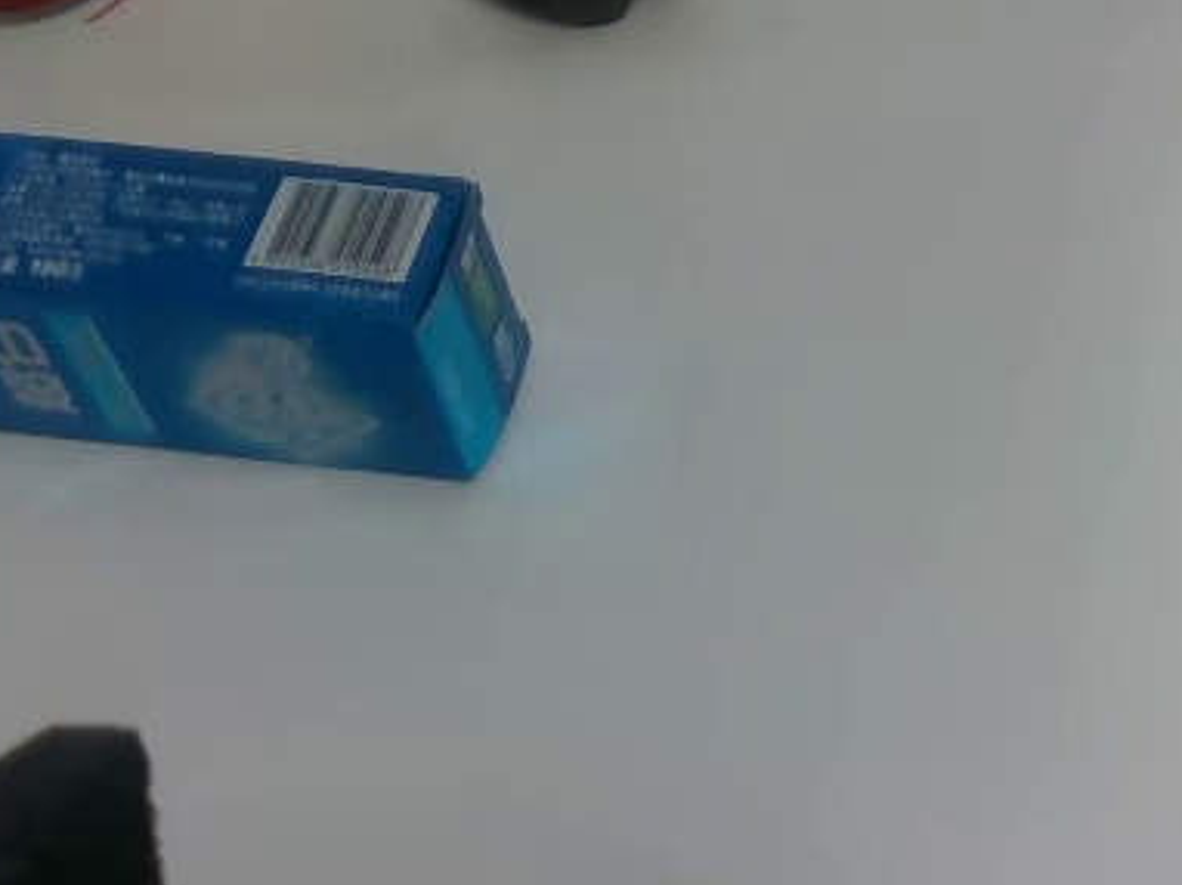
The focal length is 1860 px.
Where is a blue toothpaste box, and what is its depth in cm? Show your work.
Position in the image: (63, 289)
Edges: (176, 448), (206, 155)
Apparent size = √((206 − 176)² + (448 − 155)²) = 295 px
Actual size ≈ 6.8 cm
Depth = focal length × actual size / apparent size = 1860 × 6.8 / 295 = 42.9 cm
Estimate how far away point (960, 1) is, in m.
0.52
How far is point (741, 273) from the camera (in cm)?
46.0
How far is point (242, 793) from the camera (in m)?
0.38
